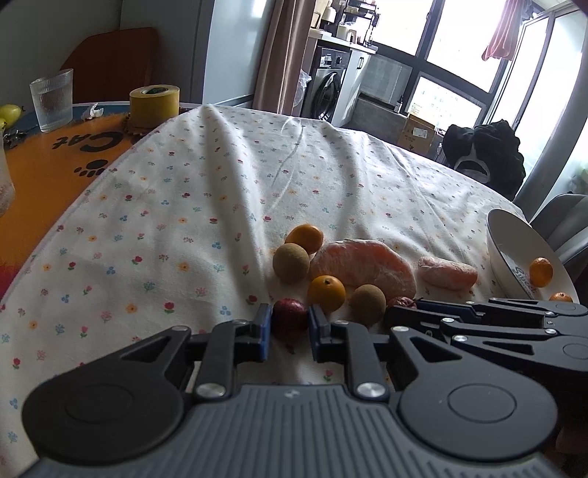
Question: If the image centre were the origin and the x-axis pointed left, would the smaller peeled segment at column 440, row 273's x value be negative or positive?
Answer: Negative

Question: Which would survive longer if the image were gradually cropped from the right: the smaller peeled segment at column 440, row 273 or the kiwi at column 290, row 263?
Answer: The kiwi

